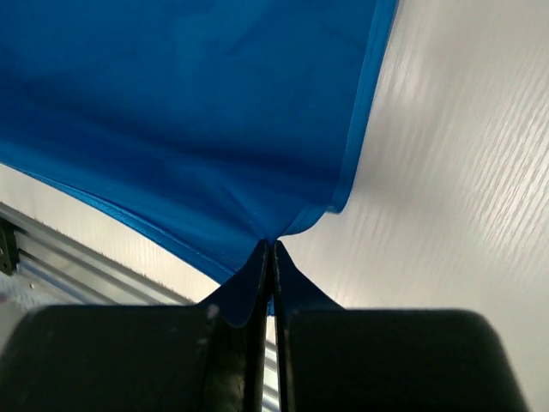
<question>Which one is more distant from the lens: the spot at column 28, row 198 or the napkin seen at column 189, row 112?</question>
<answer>the spot at column 28, row 198</answer>
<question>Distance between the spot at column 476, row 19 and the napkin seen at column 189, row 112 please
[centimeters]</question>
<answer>approx. 15.6 cm</answer>
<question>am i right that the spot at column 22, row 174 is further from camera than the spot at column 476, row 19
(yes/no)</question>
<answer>yes</answer>
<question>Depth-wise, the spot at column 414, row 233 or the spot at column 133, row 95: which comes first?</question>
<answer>the spot at column 414, row 233</answer>
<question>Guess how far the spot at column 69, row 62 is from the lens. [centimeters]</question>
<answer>approx. 23.4 cm</answer>
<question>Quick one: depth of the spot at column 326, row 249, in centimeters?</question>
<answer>approx. 20.7 cm</answer>
